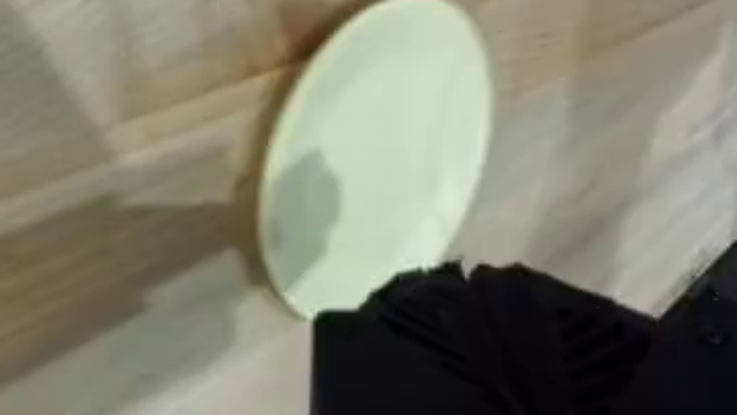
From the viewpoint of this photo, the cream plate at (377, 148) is 254 millimetres away.
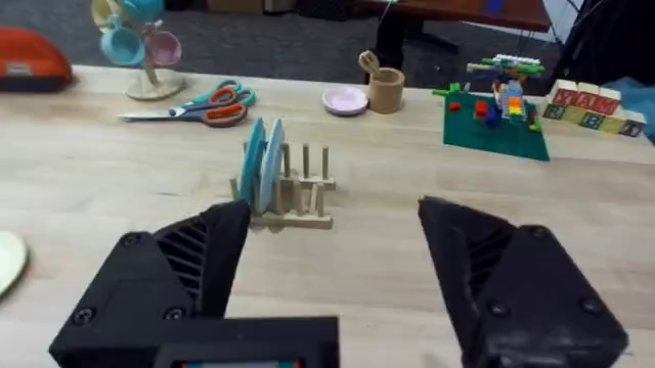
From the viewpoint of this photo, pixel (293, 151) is 569 millimetres away.
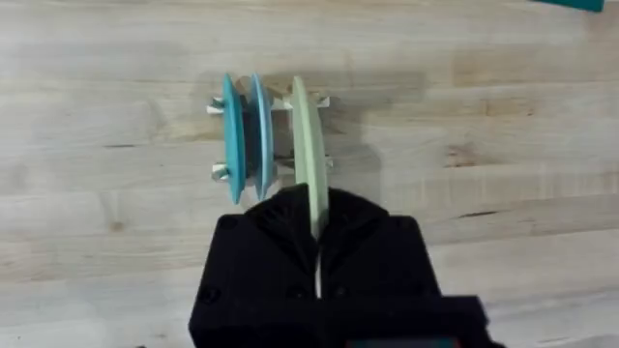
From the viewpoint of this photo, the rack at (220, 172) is 364 millimetres away.
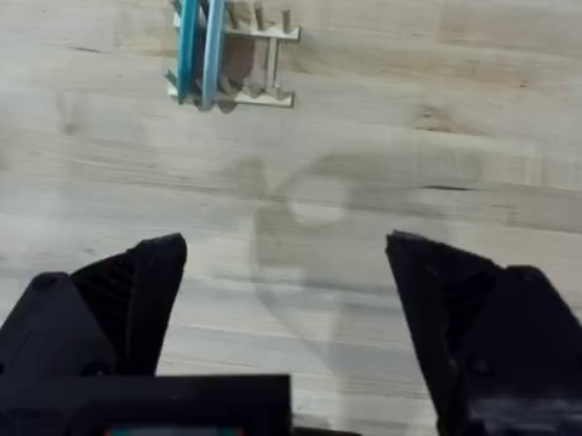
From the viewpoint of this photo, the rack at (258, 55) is 460 millimetres away.
